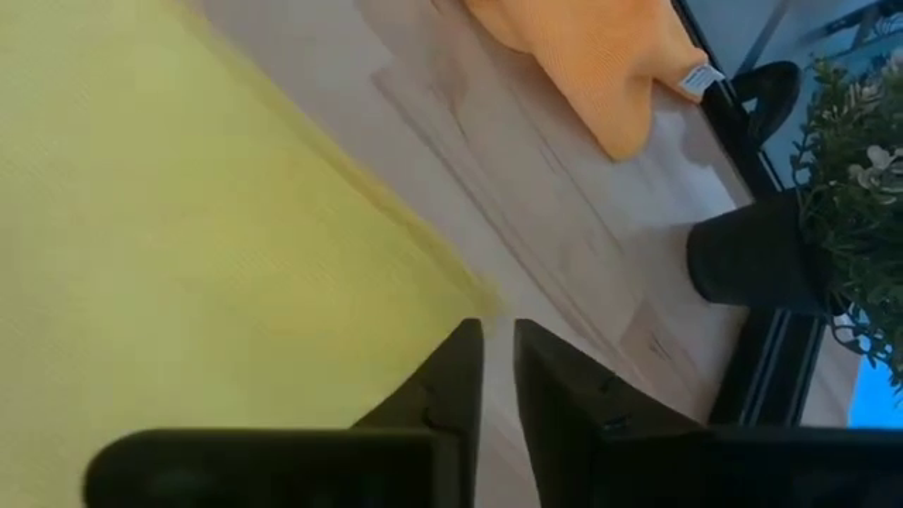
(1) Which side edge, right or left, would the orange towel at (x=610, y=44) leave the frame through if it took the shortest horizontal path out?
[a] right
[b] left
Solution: a
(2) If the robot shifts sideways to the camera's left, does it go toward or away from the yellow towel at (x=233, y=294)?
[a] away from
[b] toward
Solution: b
